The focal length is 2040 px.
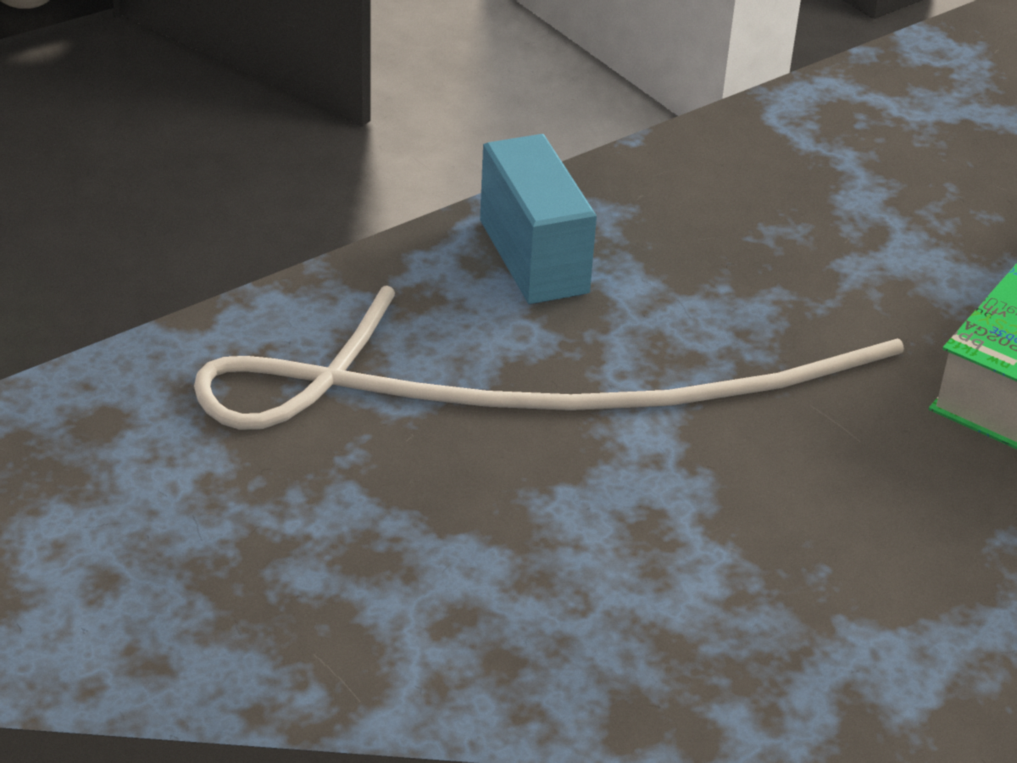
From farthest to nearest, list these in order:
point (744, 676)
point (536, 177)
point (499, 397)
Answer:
1. point (536, 177)
2. point (499, 397)
3. point (744, 676)

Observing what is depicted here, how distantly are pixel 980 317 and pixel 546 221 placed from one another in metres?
0.14

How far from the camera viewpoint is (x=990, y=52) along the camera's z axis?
2.604 ft

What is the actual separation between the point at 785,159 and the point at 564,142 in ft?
4.68

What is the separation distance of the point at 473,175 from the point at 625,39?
259 mm

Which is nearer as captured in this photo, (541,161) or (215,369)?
(215,369)

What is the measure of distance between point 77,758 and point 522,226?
0.23 metres

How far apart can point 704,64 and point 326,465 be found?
1.58 metres

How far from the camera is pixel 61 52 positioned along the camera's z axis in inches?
88.13

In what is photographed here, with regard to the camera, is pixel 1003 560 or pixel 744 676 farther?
pixel 1003 560

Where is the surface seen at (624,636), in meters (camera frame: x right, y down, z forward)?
(0.031, 0.069, 0.550)

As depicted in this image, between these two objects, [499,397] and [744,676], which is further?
[499,397]

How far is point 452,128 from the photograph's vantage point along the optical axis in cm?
215.8

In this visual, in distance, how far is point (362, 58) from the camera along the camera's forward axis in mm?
2094

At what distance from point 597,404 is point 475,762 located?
14.9cm

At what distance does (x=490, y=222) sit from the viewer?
68.0 cm

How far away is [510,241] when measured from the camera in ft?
2.17

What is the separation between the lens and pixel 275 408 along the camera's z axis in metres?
0.61

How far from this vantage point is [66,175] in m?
2.06

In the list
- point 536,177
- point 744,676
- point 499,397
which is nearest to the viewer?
point 744,676

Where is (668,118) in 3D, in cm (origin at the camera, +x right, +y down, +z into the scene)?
(17.2, -28.3, 219.2)

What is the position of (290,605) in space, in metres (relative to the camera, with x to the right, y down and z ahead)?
(-0.059, 0.061, 0.553)

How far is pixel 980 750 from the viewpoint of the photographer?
0.53 meters
